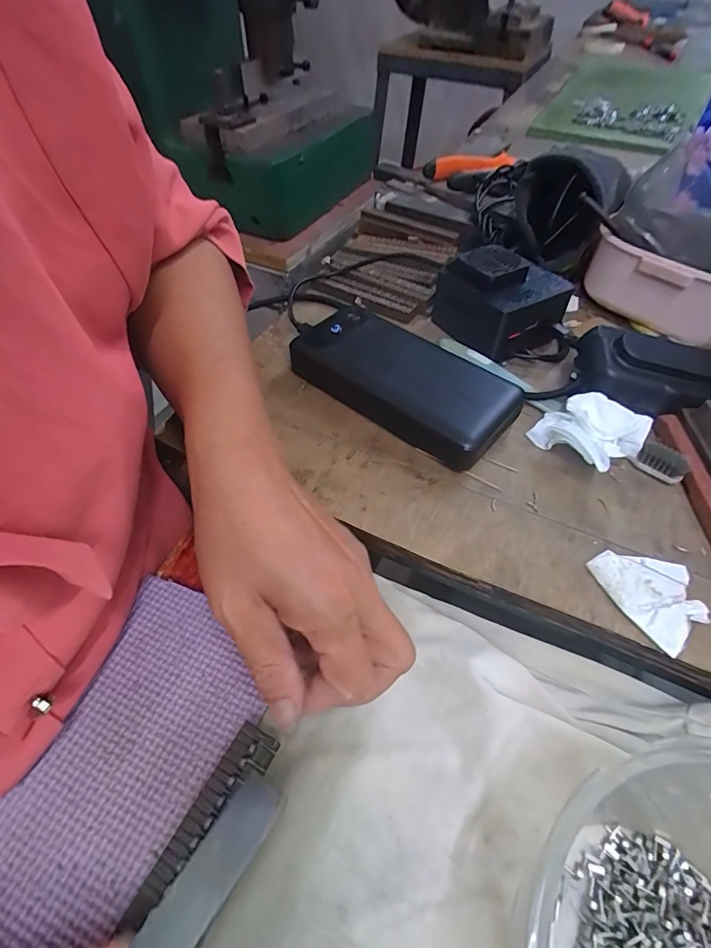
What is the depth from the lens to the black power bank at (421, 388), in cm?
31.5
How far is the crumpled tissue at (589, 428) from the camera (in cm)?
28.5
